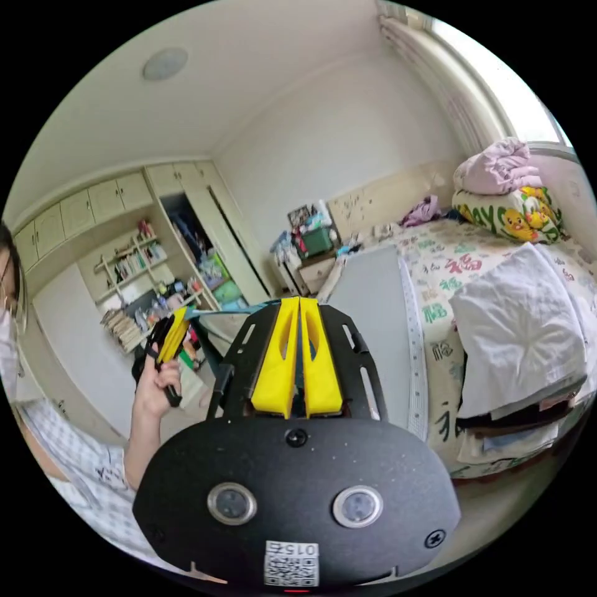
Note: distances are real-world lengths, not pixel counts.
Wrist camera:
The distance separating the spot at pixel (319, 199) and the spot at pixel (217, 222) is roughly 1.83 m.
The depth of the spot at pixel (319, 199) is 2.62 m.
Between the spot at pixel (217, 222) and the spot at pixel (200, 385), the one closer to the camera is the spot at pixel (200, 385).
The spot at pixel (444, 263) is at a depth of 0.92 m.
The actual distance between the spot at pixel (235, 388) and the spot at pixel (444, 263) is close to 1.38 m.
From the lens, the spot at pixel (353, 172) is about 2.19 m away.
